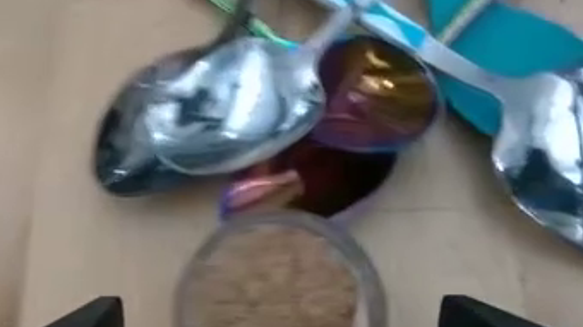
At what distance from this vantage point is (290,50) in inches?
6.26

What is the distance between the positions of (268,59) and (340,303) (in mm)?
84

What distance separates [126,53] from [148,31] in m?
0.01

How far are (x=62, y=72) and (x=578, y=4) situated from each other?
158 millimetres

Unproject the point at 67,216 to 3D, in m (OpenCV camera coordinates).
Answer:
(-0.070, 0.016, 0.165)

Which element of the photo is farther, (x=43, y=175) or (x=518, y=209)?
(x=43, y=175)

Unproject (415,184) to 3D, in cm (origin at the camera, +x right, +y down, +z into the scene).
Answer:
(3.3, 0.6, 15.6)

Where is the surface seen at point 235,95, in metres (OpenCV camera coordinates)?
(-0.016, -0.019, 0.155)

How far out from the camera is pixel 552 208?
14.1cm

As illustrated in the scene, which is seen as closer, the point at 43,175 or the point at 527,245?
the point at 527,245

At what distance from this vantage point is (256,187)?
0.484 feet

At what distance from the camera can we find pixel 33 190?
0.558ft

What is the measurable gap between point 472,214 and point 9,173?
0.466 ft

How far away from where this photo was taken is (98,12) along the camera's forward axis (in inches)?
7.51

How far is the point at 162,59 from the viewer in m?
0.17

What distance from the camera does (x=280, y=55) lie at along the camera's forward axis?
160 millimetres

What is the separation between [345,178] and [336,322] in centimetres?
5.6

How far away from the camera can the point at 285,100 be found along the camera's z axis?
154 millimetres

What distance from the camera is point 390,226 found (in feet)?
0.50

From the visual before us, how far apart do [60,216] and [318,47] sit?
0.305 feet
